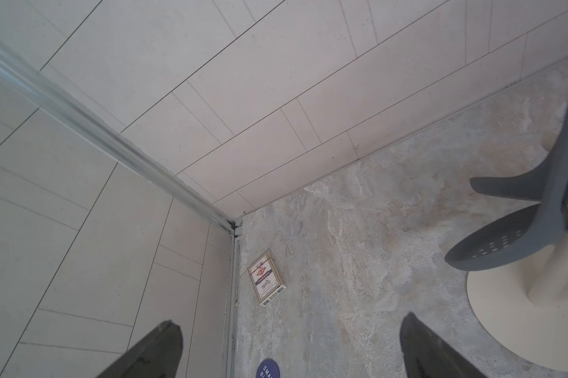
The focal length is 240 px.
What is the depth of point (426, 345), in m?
0.074
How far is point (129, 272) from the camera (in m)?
0.396
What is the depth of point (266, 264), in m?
0.498
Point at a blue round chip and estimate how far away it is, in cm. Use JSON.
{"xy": [267, 374], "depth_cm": 40.0}
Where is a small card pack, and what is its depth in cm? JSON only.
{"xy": [265, 278], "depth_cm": 48.2}
